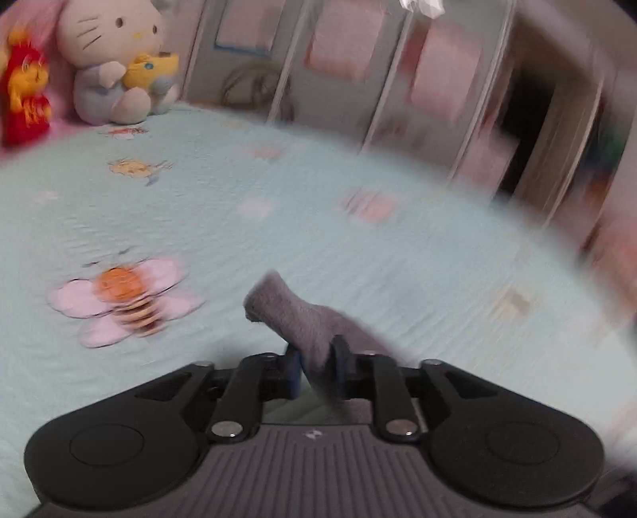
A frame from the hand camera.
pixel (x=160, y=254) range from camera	30 cm
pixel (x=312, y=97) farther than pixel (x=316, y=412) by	154 cm
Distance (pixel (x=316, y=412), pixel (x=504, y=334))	34 cm
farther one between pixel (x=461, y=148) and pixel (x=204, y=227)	pixel (x=461, y=148)
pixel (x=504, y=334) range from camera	38 cm
